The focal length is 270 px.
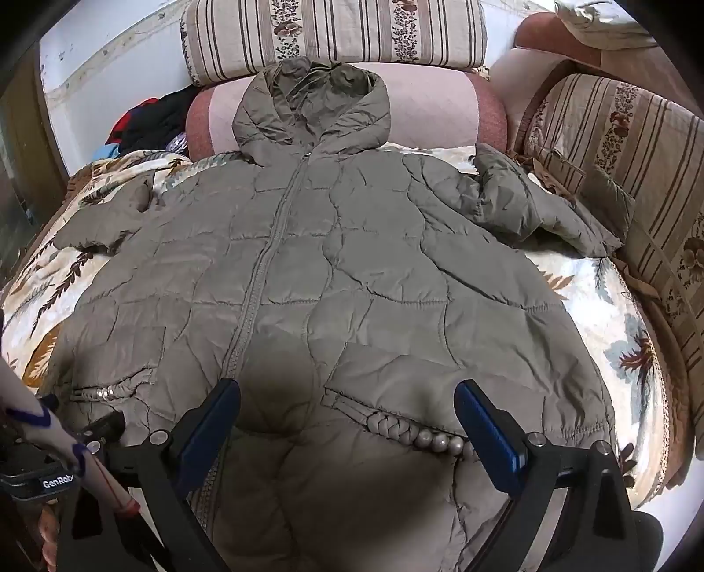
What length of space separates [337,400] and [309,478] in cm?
4.9

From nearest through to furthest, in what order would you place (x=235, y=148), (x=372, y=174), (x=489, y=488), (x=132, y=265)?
(x=489, y=488) < (x=132, y=265) < (x=372, y=174) < (x=235, y=148)

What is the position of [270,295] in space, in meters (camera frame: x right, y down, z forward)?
(-0.060, -0.006, 0.205)

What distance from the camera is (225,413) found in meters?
0.09

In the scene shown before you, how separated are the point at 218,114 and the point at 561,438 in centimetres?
77.4

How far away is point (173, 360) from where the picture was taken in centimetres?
16.4

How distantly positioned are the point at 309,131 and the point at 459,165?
0.30 metres

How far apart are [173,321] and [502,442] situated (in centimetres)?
23.1

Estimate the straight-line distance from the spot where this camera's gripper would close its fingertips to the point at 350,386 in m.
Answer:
0.03

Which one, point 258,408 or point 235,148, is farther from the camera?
point 235,148

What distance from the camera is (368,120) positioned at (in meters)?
0.39

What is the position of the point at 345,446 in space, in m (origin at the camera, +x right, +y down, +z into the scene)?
(-0.002, 0.076, 0.129)

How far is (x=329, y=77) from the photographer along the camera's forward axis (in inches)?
15.73

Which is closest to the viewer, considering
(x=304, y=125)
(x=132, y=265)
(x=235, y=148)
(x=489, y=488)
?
(x=489, y=488)

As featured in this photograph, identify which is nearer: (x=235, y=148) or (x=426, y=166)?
(x=426, y=166)

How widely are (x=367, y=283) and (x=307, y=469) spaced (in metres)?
0.14

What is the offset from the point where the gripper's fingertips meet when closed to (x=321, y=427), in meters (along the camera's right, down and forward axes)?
(-0.016, 0.033, 0.009)

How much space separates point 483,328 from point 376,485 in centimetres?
12.6

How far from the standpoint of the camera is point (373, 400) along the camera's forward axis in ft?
0.47

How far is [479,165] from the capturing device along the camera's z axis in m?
0.30

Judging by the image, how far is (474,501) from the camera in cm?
10.1

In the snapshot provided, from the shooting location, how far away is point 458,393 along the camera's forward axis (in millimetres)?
105

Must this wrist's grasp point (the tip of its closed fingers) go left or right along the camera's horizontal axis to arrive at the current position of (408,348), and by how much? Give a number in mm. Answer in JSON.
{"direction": "right", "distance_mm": 38}

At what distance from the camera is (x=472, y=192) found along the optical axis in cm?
27.3

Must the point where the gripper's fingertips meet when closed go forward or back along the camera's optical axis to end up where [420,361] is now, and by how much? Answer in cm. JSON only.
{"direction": "forward", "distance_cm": 3.1}

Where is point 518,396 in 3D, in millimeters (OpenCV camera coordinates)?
(107, 59, 139)

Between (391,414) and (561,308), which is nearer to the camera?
(391,414)
